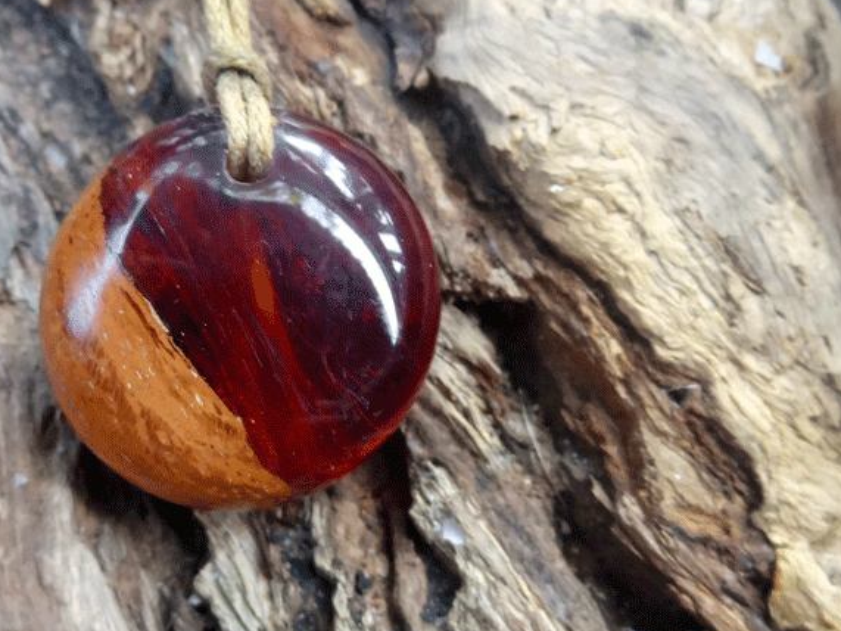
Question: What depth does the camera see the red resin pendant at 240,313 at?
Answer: 9.2 centimetres.

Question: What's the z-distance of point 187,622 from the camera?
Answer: 10.0 centimetres.

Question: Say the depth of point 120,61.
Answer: 11.6 centimetres.

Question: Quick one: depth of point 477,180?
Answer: 10.2 centimetres.

